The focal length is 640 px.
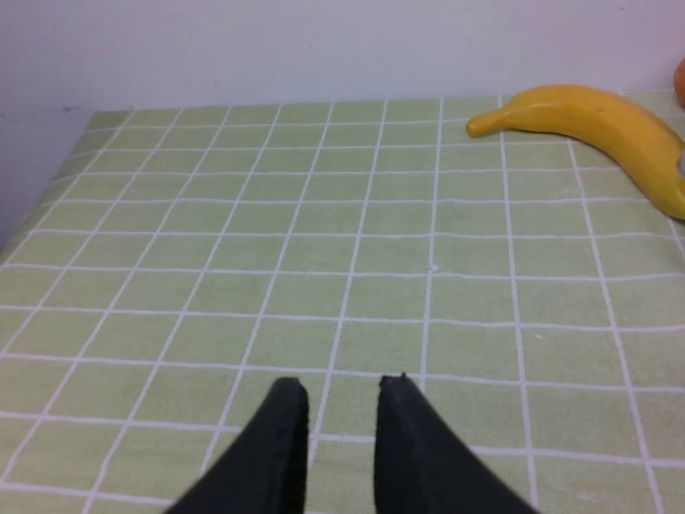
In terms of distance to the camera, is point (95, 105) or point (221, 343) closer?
point (221, 343)

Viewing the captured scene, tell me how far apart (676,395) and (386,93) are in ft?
1.08

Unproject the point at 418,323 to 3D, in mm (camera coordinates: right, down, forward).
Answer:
(39, 34, 328)

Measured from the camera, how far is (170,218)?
0.42 meters

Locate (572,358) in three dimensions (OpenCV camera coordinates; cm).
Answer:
(10.7, 4.7, 30.2)

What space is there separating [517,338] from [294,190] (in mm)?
189

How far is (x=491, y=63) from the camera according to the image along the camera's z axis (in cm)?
50.2

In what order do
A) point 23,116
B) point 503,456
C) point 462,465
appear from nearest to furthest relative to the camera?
point 462,465 < point 503,456 < point 23,116

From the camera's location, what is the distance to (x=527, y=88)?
0.51m

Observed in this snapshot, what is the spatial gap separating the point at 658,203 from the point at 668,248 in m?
0.04

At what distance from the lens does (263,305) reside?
1.139ft

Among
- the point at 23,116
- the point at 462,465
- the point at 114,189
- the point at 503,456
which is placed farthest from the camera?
the point at 23,116

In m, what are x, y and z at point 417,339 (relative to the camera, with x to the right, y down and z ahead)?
(0.037, 0.041, 0.319)

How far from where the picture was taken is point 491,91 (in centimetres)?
51.6

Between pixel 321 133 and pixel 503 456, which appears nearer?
pixel 503 456

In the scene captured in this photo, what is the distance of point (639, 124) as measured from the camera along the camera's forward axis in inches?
16.11

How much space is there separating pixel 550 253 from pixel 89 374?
252mm

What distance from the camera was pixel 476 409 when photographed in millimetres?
283

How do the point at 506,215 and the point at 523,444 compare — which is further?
the point at 506,215

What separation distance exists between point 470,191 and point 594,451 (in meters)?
0.20

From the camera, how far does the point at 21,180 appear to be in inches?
24.20

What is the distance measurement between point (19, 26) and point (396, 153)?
31.6 centimetres

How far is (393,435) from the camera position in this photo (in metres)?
0.10
